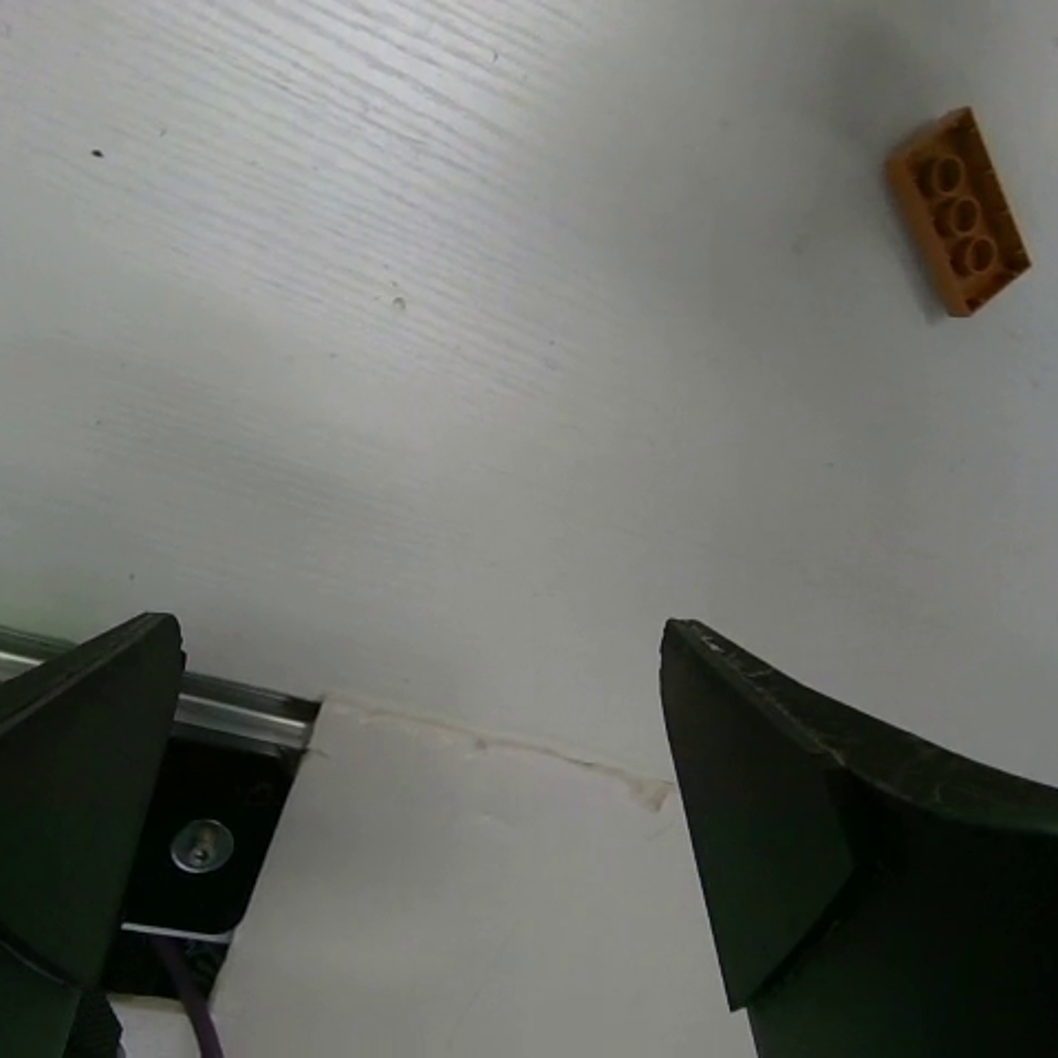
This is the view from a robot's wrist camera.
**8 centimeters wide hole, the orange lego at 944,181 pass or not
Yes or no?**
Yes

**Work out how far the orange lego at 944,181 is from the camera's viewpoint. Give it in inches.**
About 11.9 inches

